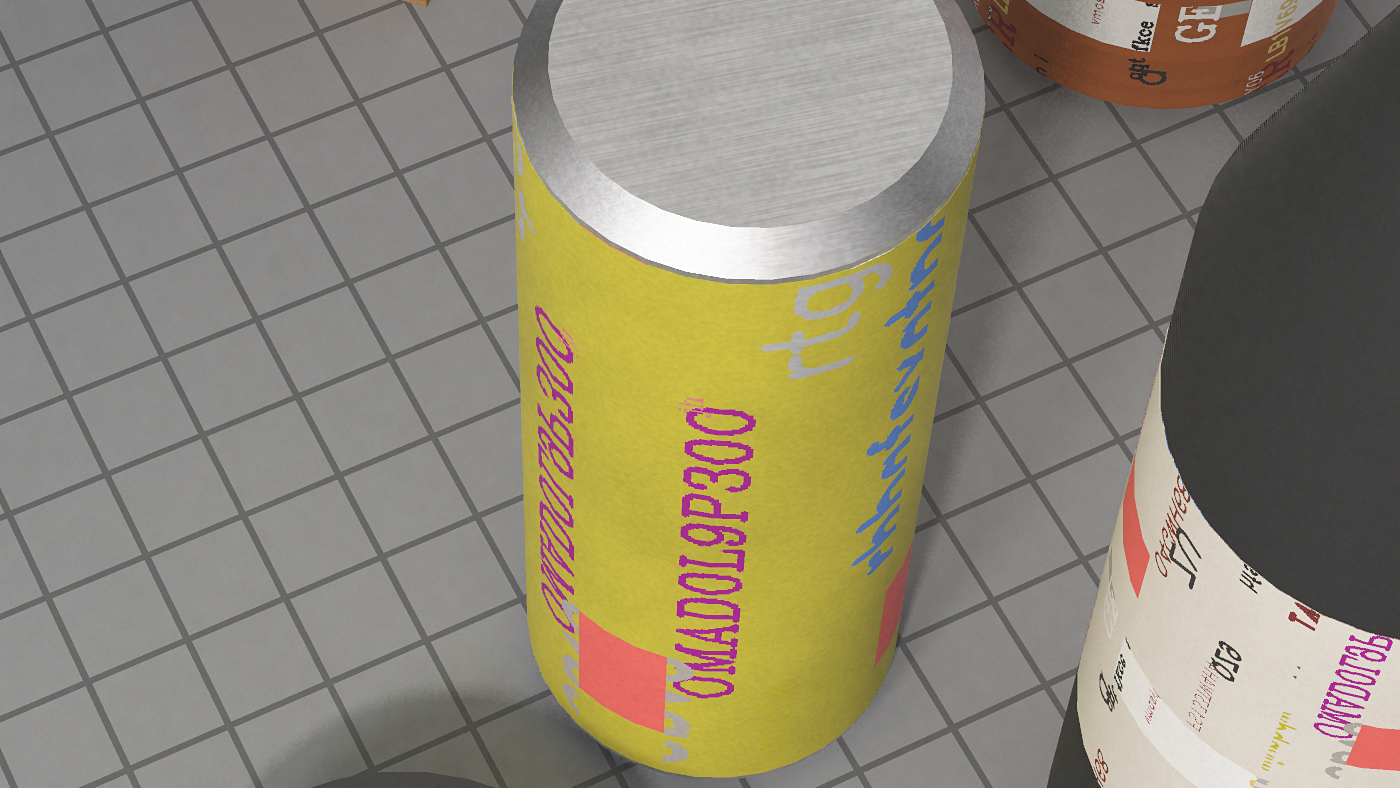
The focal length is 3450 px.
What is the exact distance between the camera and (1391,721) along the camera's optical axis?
1.258ft

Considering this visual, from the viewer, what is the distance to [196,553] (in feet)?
1.641

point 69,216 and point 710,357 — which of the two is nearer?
point 710,357

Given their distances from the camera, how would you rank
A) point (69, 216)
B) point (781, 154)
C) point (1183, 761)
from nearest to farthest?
1. point (781, 154)
2. point (1183, 761)
3. point (69, 216)

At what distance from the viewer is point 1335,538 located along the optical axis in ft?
1.171

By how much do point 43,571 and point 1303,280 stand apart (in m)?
0.221

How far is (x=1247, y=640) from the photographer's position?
383mm

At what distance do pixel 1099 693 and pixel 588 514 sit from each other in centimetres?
6.8

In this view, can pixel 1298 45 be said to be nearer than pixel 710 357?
No

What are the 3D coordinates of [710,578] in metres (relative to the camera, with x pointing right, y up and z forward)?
(0.001, -0.023, 0.429)

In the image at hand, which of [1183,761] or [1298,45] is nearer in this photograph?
[1183,761]

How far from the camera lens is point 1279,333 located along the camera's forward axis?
34.8 centimetres

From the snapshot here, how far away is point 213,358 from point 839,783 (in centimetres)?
11.5

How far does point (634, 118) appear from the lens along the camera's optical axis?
0.378 metres

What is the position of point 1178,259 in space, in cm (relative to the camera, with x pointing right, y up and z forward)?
(7.4, 2.1, 53.2)

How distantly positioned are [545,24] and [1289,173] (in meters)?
0.088

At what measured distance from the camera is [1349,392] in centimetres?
34.4

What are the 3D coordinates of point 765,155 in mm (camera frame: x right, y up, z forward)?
(7, 26, 376)

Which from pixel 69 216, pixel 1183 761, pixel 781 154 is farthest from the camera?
pixel 69 216

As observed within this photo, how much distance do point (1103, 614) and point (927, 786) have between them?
0.069 m

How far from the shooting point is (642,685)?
1.505ft

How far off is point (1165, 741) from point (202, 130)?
0.201m

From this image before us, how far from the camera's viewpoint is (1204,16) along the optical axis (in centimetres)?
52.0
